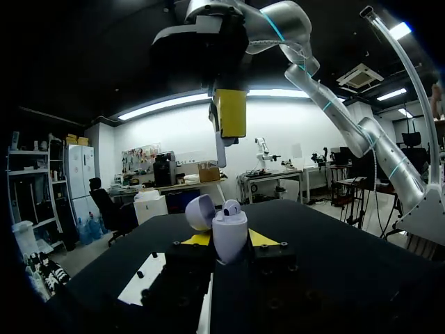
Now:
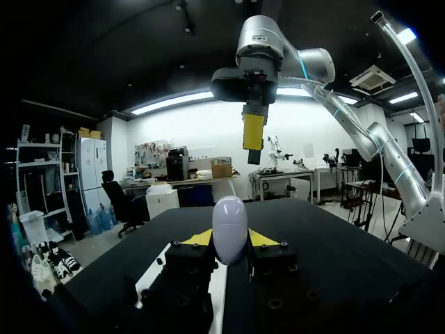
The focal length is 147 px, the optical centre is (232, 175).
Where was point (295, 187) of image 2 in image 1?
[284, 188]
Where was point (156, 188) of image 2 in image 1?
[144, 195]
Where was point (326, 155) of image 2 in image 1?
[314, 155]
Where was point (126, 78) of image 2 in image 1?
[112, 83]
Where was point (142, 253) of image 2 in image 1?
[124, 263]
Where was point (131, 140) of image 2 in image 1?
[118, 147]
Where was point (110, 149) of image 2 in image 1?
[98, 156]
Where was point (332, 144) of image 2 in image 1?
[320, 143]
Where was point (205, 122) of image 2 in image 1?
[191, 126]
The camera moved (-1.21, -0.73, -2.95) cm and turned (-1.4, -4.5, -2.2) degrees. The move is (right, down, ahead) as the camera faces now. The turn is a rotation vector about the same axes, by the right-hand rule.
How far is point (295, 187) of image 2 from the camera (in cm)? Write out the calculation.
Same point in image 1: (284, 188)
Lens distortion: too large to triangulate
Estimated depth ~ 283.5 cm
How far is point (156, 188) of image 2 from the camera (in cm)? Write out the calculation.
Same point in image 1: (144, 195)
Lens distortion: too large to triangulate
Estimated depth ~ 206.8 cm
